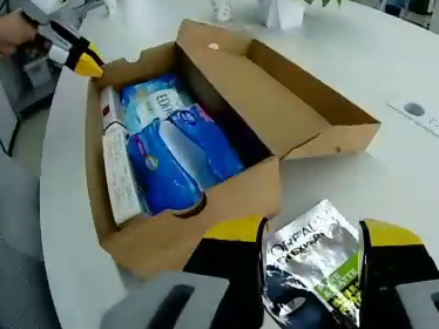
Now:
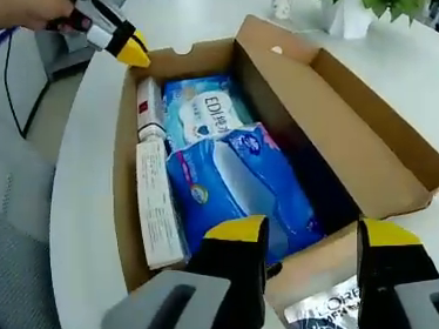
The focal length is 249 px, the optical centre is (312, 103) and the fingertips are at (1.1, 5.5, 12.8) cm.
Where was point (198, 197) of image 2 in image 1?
[151, 165]
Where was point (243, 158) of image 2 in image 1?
[182, 129]
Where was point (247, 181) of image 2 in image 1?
[186, 146]
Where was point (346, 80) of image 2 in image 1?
[278, 63]
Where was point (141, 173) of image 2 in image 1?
[107, 156]
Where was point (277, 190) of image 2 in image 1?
[209, 149]
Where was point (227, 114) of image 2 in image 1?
[174, 106]
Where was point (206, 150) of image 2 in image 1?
[154, 129]
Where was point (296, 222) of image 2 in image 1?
[227, 171]
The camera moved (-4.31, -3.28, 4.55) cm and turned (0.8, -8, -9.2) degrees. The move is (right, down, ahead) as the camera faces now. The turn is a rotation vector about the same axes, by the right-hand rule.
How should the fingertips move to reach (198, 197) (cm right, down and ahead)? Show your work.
Same point in image 1: (151, 165)
Lens distortion: too large to triangulate
Depth by eye: about 16.3 cm
Right of the camera: about -8.5 cm
Down from the camera: about 7.1 cm
Offset = (right, down, depth) - fingertips = (-8.5, 7.1, 16.3) - (1.1, 5.5, 12.8) = (-9.6, 1.6, 3.5) cm
Between the fingers? no
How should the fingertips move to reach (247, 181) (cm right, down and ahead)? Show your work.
Same point in image 1: (186, 146)
Lens distortion: large, but it has little effect on this depth
Without the rotation = (186, 146) rotated by (-0.8, 8, 9.2) degrees = (222, 130)
Parallax in y = 130 - 181 = -51 px
Pixels from centre = 130 - 103 = 27 px
Depth = (focal length * move down - pixels from centre * move ahead) / parallax = (249 * (-3.28) - 27 * 4.55) / (-51) = (-816.72 - 122.85) / (-51) = -939.57 / (-51) = 18.4 cm
Right of the camera: about -5.1 cm
Down from the camera: about 6.1 cm
Offset = (right, down, depth) - fingertips = (-5.1, 6.1, 18.4) - (1.1, 5.5, 12.8) = (-6.2, 0.6, 5.6) cm
Between the fingers? no
